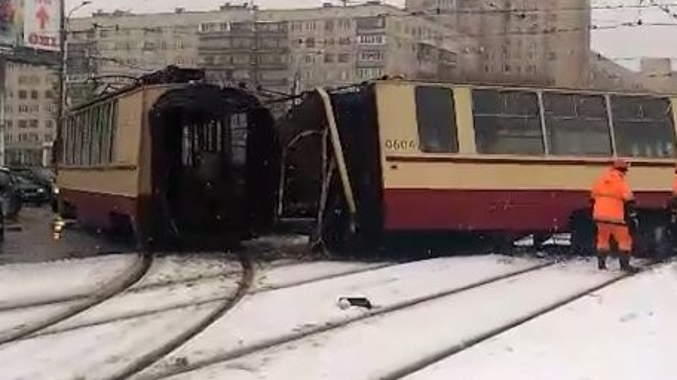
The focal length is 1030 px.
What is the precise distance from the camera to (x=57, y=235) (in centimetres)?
1575

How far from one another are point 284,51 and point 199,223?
120 inches

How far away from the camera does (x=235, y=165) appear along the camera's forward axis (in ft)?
43.5

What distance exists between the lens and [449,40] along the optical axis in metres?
17.4

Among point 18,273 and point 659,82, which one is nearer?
point 18,273

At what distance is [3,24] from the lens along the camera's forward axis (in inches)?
359

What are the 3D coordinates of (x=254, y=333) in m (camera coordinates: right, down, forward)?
(-0.63, 1.08, 7.89)

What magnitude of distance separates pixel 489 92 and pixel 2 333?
8.86m

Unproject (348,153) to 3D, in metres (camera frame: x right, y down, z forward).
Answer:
(0.13, -0.50, 14.10)

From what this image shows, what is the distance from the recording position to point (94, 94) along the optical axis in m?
13.7

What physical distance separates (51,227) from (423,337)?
11174mm

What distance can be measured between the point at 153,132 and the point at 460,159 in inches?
158

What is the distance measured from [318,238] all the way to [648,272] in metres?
4.71

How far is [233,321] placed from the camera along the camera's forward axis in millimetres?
8401

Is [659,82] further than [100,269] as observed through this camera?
Yes

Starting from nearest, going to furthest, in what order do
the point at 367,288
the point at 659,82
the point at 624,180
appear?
the point at 367,288
the point at 624,180
the point at 659,82

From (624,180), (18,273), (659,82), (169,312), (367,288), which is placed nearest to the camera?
(18,273)

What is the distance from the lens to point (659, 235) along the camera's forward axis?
558 inches

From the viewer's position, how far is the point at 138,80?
1268 cm

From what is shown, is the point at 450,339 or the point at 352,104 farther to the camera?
the point at 352,104

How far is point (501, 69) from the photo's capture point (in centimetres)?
1564

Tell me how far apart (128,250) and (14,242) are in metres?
4.57

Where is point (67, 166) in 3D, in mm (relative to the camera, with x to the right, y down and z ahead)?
(-4101, -353, 16052)
